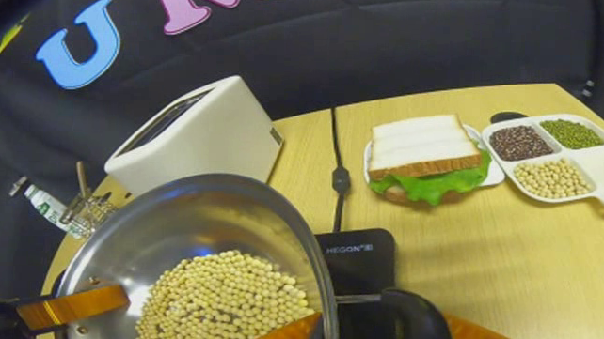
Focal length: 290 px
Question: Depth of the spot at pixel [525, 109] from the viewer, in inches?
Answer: ~11.7 inches

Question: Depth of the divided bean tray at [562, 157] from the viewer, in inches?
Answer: ~7.6 inches

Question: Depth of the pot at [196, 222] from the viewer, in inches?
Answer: ~8.9 inches

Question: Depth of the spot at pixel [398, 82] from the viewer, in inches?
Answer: ~25.0 inches

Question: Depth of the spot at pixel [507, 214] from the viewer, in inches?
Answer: ~7.3 inches

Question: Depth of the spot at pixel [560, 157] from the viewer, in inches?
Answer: ~7.7 inches

